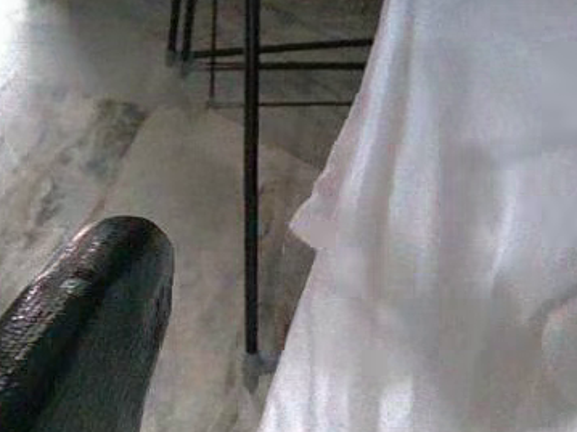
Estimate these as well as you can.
camera range to the point at (439, 195) (centimetres): 39.0
estimated depth of the cloth at (511, 240) (centimetres): 37.8
the point at (462, 74) distance to camera (centimetres): 35.3
distance camera to the point at (420, 174) (centimetres): 39.0
the point at (256, 410) observed depth (centimetres): 91.1
distance camera to the point at (26, 331) (centimetres): 6.9
the point at (18, 111) depth estimate (centimetres): 131.0
the point at (364, 336) range from camera (centimetres): 45.8
